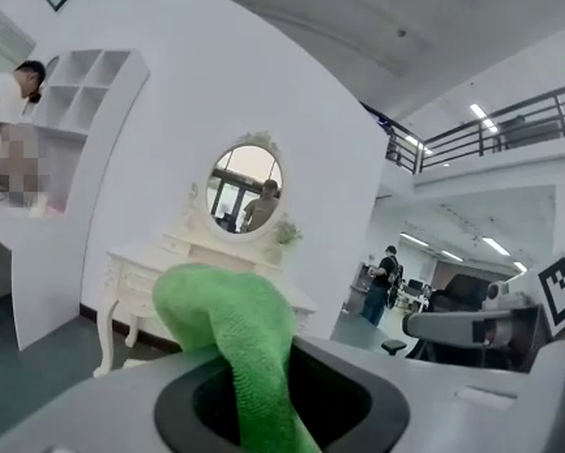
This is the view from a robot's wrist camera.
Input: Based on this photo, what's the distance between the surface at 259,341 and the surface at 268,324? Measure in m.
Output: 0.01 meters
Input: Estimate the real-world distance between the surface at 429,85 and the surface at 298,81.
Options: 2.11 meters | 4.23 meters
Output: 4.23 meters
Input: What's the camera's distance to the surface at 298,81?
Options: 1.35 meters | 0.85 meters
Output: 1.35 meters
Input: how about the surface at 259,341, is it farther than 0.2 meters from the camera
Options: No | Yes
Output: No
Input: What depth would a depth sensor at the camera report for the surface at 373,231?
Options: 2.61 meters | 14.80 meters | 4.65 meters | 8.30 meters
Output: 4.65 meters
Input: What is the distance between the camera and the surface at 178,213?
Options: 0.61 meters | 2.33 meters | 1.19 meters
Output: 1.19 meters
